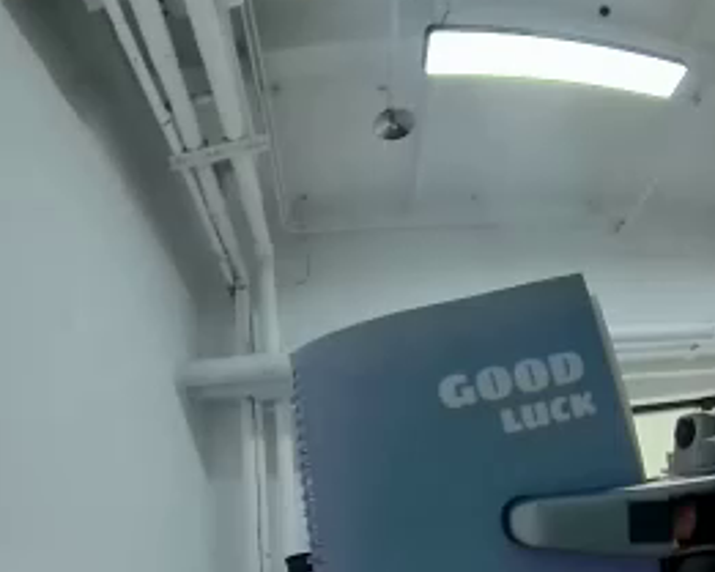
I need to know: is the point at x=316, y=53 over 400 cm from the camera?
No.
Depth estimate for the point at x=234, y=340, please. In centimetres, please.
Depth: 205.3 cm.
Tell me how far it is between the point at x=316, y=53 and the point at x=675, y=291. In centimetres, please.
~253.5 cm
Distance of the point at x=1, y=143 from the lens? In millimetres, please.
775 mm, roughly.
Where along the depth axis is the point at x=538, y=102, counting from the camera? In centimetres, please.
Close to 210.7 cm.
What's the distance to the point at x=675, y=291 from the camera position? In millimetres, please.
Maybe 2508 mm.
